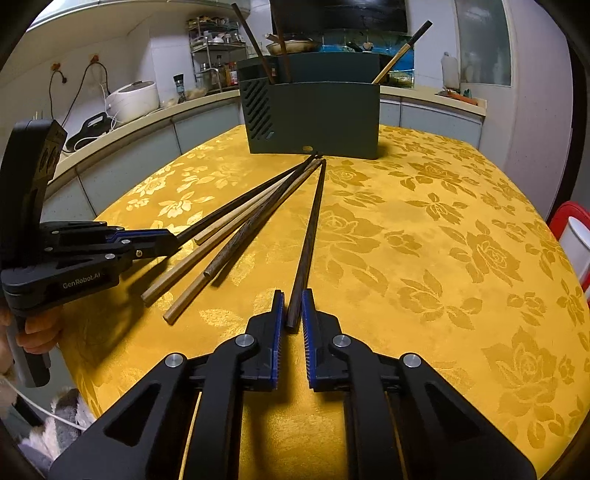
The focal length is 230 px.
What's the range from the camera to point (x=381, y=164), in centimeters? 28.5 cm
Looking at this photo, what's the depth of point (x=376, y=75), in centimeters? 24.5 cm
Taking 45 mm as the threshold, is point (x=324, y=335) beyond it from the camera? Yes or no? Yes
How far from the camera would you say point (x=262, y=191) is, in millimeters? 235 mm
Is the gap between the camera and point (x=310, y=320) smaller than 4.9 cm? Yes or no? No
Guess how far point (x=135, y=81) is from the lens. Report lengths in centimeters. 85.3 cm
